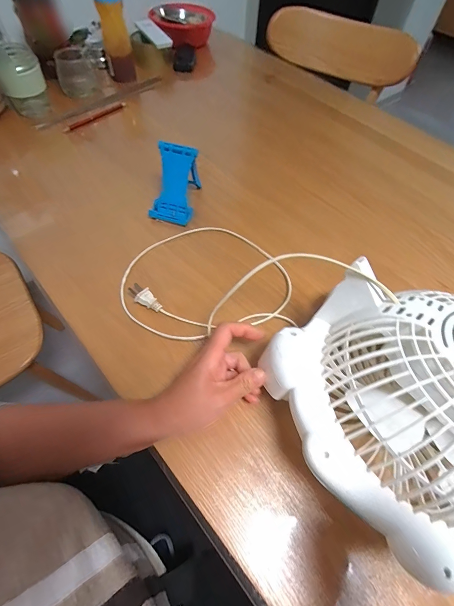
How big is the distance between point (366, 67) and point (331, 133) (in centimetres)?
63.0

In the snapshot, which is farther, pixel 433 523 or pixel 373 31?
pixel 373 31

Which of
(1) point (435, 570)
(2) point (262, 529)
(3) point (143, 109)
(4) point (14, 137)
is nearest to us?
(1) point (435, 570)

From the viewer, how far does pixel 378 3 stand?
1745 millimetres

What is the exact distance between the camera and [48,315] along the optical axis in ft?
3.675

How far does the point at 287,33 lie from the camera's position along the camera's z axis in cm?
100.4

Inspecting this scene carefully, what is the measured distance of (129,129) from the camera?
2.665ft

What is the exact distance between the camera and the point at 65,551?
0.732 ft

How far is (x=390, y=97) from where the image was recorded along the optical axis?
89.79 inches

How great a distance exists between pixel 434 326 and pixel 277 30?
1173 mm

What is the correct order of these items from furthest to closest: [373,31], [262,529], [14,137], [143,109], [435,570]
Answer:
[373,31] → [143,109] → [14,137] → [262,529] → [435,570]

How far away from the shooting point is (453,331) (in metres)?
0.245

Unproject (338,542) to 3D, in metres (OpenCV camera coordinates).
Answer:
(0.107, 0.230, 0.296)

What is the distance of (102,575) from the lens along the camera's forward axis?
0.230 metres

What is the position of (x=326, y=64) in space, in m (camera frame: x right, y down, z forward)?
(0.339, -0.808, 1.048)

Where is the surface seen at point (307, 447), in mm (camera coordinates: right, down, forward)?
(68, 122, 260)

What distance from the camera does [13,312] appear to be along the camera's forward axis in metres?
0.746

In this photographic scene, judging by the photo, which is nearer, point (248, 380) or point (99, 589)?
point (99, 589)

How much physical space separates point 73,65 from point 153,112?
8.43 inches

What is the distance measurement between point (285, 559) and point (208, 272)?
346mm

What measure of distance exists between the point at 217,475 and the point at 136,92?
847 mm

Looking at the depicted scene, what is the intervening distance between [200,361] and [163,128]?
0.813 metres
